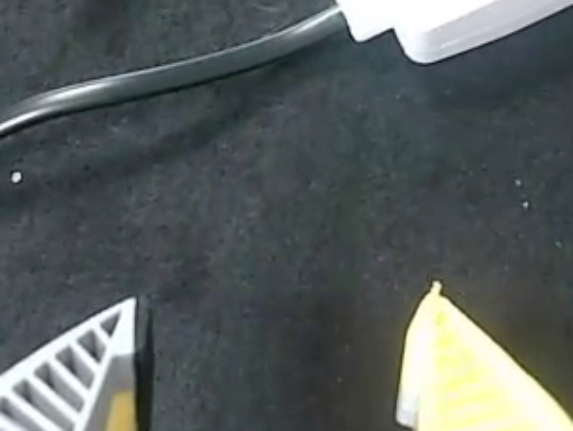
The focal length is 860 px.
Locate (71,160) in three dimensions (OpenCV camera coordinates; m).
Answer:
(-0.044, -0.011, 0.172)

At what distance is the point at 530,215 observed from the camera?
158mm

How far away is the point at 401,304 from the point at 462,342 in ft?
0.097

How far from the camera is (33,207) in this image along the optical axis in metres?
0.171

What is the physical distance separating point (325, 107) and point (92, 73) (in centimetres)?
5.0

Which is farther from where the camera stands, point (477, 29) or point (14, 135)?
point (14, 135)

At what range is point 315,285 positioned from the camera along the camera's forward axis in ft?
0.524

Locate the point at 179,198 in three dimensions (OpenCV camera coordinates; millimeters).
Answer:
(-21, -3, 167)

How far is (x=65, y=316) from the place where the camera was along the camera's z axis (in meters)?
0.164

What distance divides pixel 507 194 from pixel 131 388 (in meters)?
0.079

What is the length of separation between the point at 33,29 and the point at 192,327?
74 millimetres

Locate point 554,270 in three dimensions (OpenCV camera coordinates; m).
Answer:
(0.046, 0.009, 0.155)

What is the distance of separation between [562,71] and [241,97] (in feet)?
0.194

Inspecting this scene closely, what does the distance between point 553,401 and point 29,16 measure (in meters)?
0.128

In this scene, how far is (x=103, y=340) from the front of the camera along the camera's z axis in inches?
4.54

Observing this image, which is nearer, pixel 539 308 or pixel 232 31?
pixel 539 308

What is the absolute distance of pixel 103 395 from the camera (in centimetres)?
10.7

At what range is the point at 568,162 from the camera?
0.160 meters

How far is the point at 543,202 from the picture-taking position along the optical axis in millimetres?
158

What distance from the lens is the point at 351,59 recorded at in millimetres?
170
